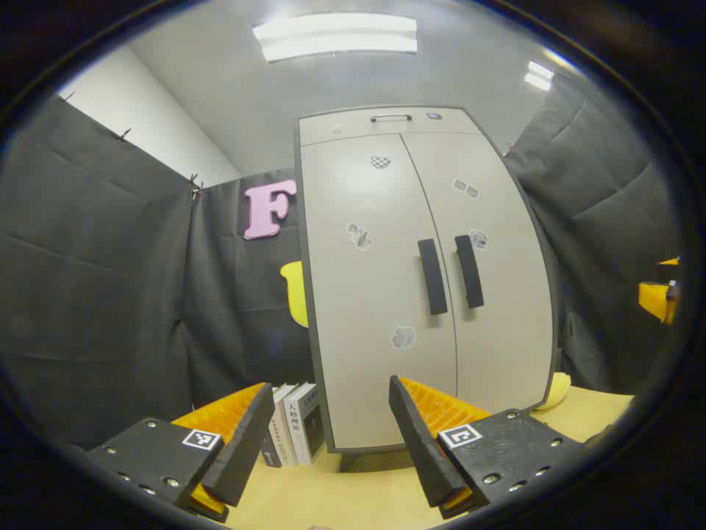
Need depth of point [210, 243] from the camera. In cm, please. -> approximately 100.1 cm
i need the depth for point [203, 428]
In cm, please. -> approximately 6.7 cm
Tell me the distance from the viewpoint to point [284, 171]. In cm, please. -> approximately 120.7 cm
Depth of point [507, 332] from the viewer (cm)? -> approximately 39.8 cm
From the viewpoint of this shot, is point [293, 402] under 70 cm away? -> yes
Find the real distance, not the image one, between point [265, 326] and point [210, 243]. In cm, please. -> approximately 53.9 cm
